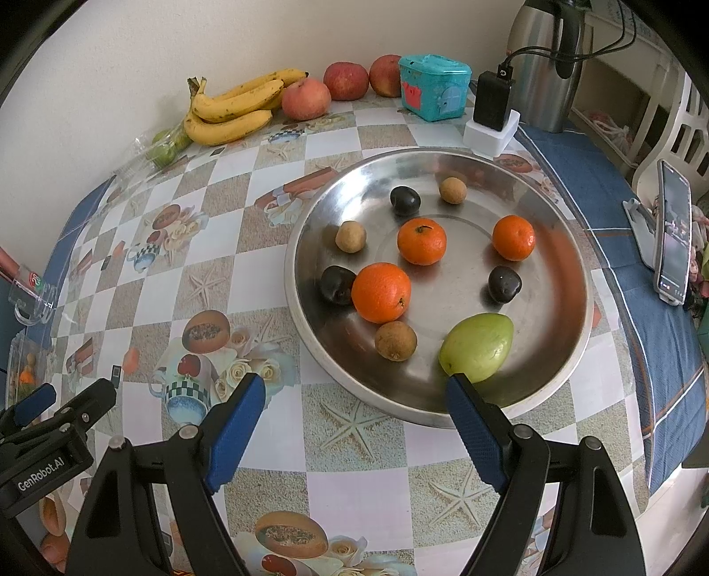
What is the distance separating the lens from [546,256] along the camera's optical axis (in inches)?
7.44

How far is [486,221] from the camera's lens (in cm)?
21.9

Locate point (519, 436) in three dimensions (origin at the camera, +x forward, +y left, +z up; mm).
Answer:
(65, -51, -40)

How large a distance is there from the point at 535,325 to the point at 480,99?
0.248m

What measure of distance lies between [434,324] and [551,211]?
150mm

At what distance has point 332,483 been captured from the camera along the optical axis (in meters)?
0.151

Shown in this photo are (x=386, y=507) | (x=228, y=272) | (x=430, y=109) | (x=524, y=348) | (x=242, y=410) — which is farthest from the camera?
(x=430, y=109)

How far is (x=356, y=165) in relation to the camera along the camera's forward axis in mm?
221

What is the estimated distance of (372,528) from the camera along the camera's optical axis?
13.4 cm

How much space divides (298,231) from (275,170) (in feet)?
0.467

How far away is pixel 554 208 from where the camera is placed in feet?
0.588

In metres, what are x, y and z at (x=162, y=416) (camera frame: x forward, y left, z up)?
(0.180, 0.166, -0.098)

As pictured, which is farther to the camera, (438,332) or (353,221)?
(353,221)

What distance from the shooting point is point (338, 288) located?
0.607 feet

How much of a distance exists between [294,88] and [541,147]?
1.181ft

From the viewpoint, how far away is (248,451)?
6.49 inches

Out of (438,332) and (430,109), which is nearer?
(438,332)

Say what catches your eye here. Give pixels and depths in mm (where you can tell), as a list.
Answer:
- green mango [479, 347]: 144 mm
- teal tin [432, 87]: 247 mm
- stand [640, 235]
- white block [485, 139]: 248 mm
- steel kettle [550, 62]
- round steel tray [572, 275]: 163 mm
